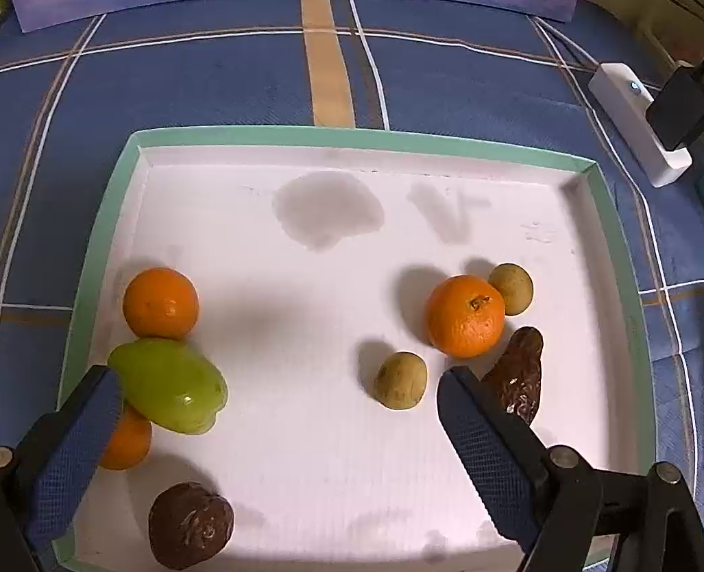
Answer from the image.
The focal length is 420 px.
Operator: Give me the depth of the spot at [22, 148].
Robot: The spot at [22, 148] is at a depth of 21.7 cm.
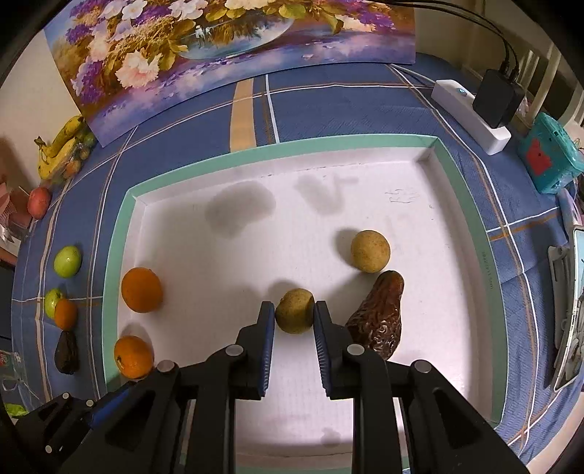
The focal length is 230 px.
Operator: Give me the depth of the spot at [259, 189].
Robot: The spot at [259, 189] is at a depth of 17.6 cm.
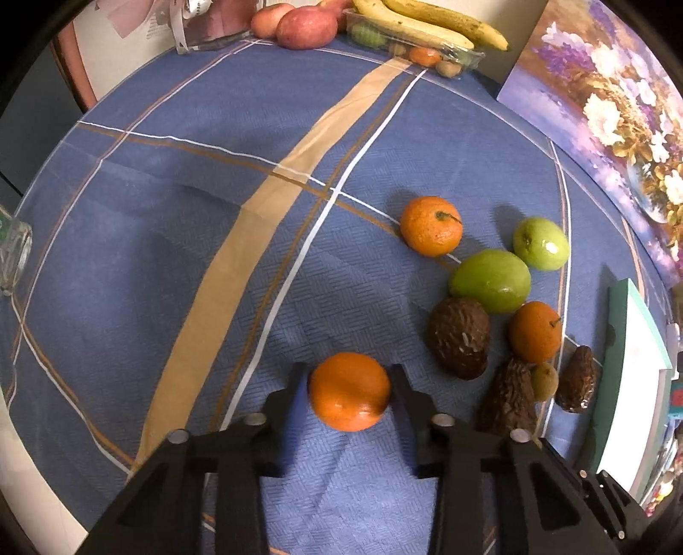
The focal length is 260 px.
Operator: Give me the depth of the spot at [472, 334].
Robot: The spot at [472, 334] is at a depth of 11.1 cm.
